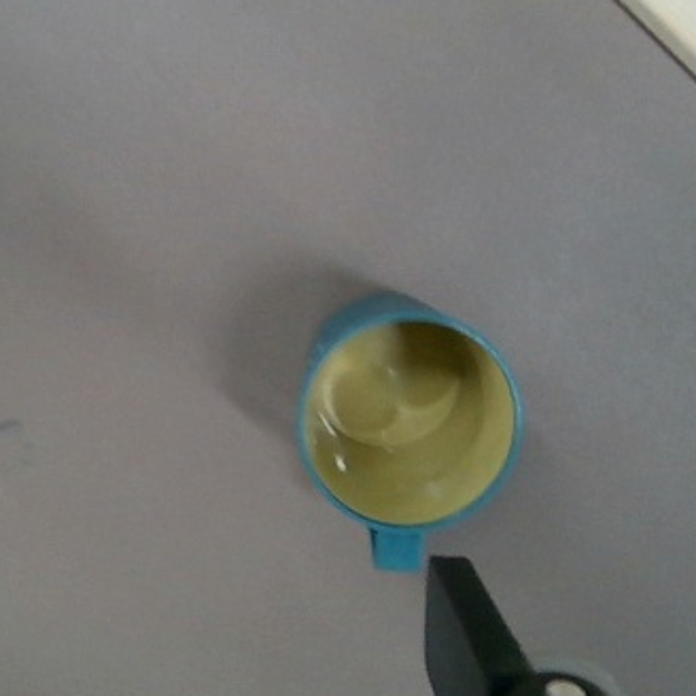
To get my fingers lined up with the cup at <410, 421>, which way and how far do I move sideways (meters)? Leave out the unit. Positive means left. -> -0.093
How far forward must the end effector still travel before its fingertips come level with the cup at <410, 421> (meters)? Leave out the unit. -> 0.229
